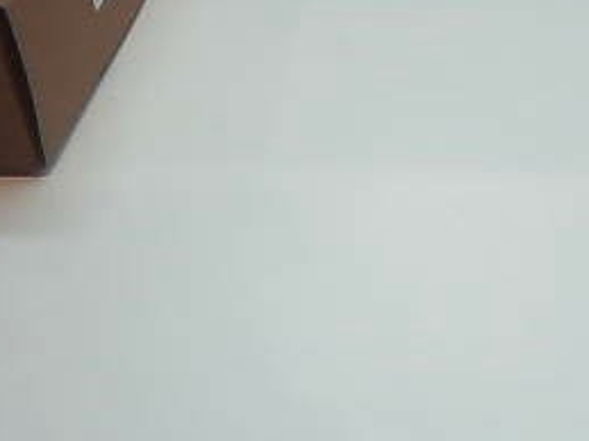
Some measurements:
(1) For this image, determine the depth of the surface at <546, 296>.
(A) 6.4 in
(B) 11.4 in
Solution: B
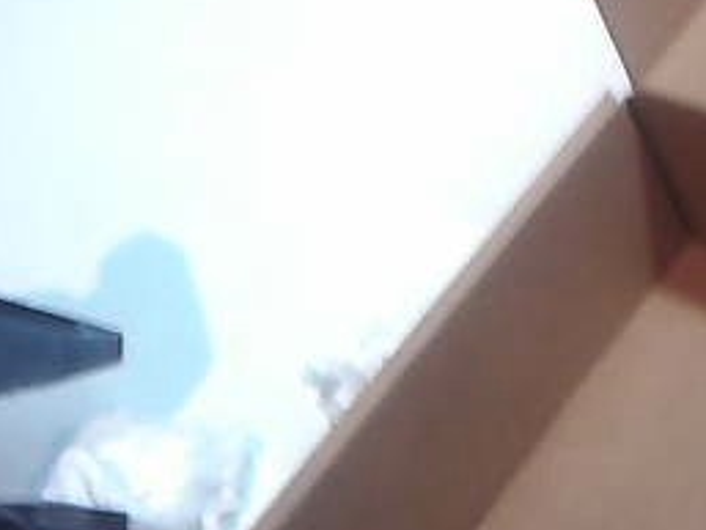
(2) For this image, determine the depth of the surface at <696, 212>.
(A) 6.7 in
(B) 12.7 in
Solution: B
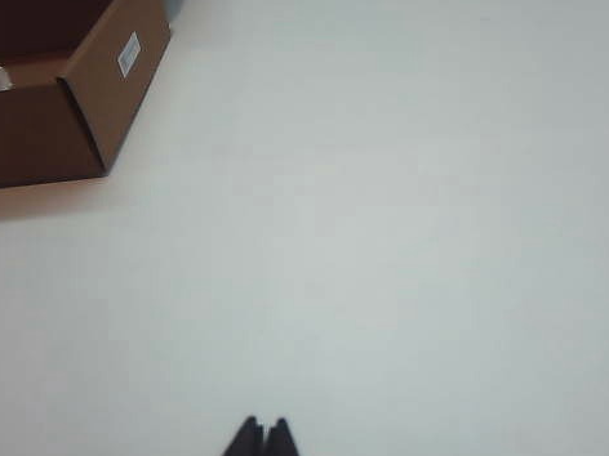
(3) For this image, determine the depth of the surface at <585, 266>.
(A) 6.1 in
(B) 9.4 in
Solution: B
